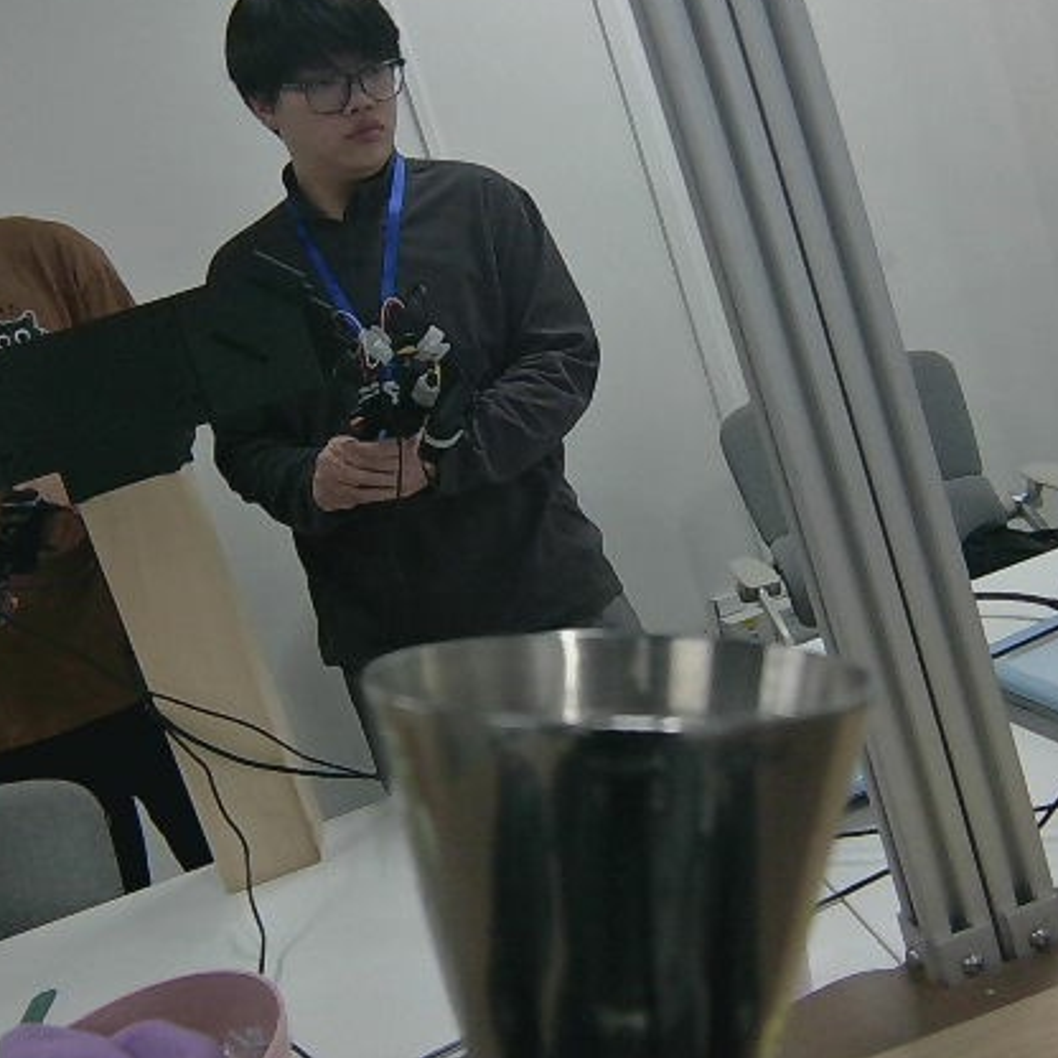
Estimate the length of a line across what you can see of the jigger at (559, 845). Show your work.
Real span: about 8.9 cm
Opposite edges: (413, 845), (827, 845)
Span in the image = 827 - 413 = 414 px
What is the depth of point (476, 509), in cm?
141.4
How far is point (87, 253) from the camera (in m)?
1.560
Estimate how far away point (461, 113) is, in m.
2.360
